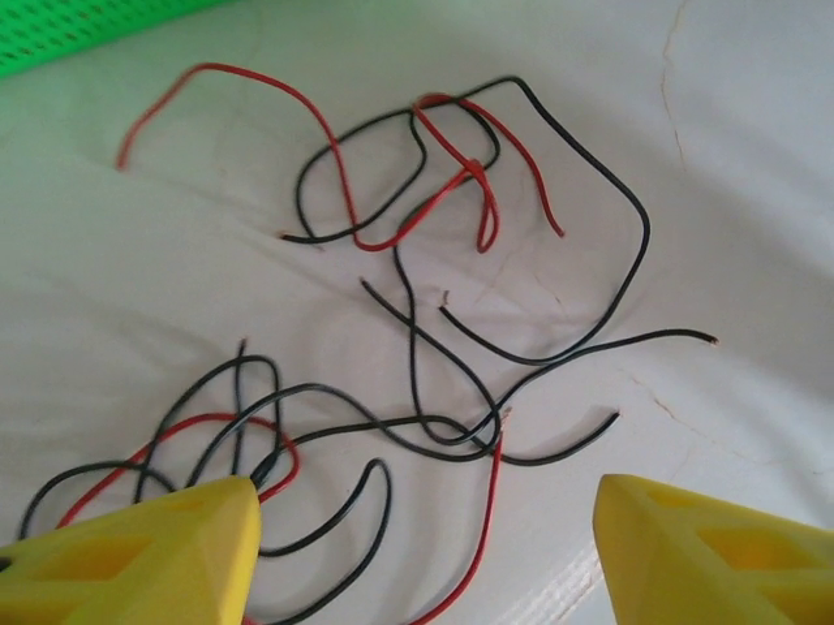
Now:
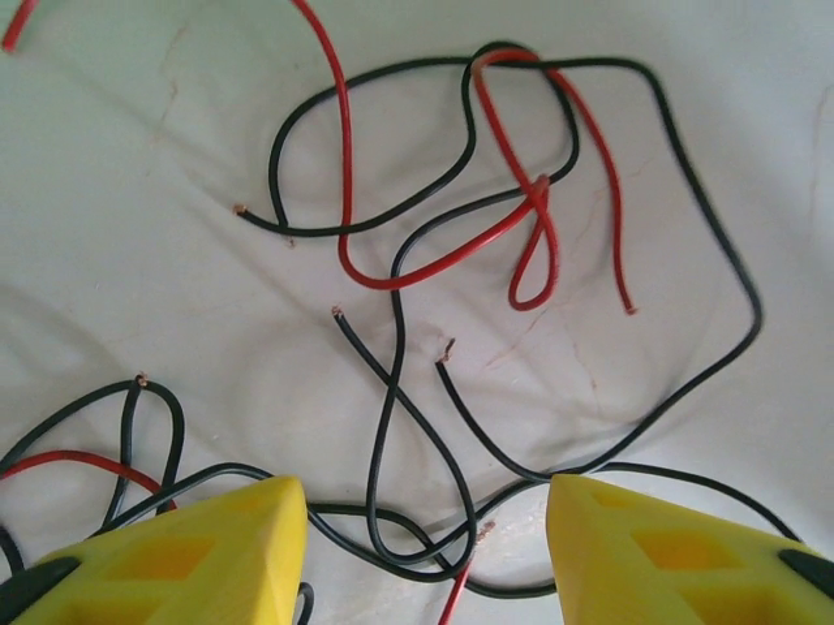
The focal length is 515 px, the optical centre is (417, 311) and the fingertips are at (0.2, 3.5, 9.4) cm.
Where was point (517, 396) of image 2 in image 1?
[504, 318]
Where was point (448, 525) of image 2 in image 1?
[479, 419]
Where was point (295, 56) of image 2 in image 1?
[296, 135]
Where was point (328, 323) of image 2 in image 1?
[357, 296]
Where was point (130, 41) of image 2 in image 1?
[191, 151]
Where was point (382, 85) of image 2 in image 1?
[357, 138]
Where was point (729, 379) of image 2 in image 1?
[654, 273]
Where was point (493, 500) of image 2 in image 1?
[507, 394]
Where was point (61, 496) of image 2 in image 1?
[200, 449]
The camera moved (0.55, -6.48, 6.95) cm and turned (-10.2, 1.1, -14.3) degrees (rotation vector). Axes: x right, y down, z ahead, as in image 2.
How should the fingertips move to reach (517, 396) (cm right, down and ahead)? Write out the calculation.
In image 1: (504, 318)
Lens distortion: small
With the camera's turn undone = (504, 318) rotated by (10.2, -1.1, 14.3) degrees = (502, 247)
Parallax in y = 247 - 396 = -149 px
Pixels from centre = 247 - 311 = -64 px
Depth = (focal length · move down - pixels from centre · move ahead) / parallax = (515 · (-6.48) - (-64) · 6.95) / (-149) = (-3337.2 - (-444.8)) / (-149) = -2892.4 / (-149) = 19.4 cm
Right of the camera = (x - centre x) · depth / focal length = (517 - 417) · 19.4 / 515 = 3.8 cm
Down from the camera = (y - centre y) · depth / focal length = (396 - 311) · 19.4 / 515 = 3.2 cm
Offset = (right, down, depth) - fingertips = (3.8, 3.2, 19.4) - (0.2, 3.5, 9.4) = (3.6, -0.3, 10.0) cm
Between the fingers? no
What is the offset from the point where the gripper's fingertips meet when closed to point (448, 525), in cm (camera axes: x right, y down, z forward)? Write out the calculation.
In image 1: (479, 419)
Lens distortion: small
With the camera's turn undone = (479, 419) rotated by (10.2, -1.1, 14.3) degrees = (451, 337)
Parallax in y = 337 - 525 = -188 px
Pixels from centre = 337 - 311 = 26 px
Depth = (focal length · move down - pixels from centre · move ahead) / parallax = (515 · (-6.48) - 26 · 6.95) / (-188) = (-3337.2 - 180.7) / (-188) = -3517.9 / (-188) = 18.7 cm
Right of the camera = (x - centre x) · depth / focal length = (448 - 417) · 18.7 / 515 = 1.1 cm
Down from the camera = (y - centre y) · depth / focal length = (525 - 311) · 18.7 / 515 = 7.8 cm
Offset = (right, down, depth) - fingertips = (1.1, 7.8, 18.7) - (0.2, 3.5, 9.4) = (0.9, 4.3, 9.3) cm
Between the fingers? no
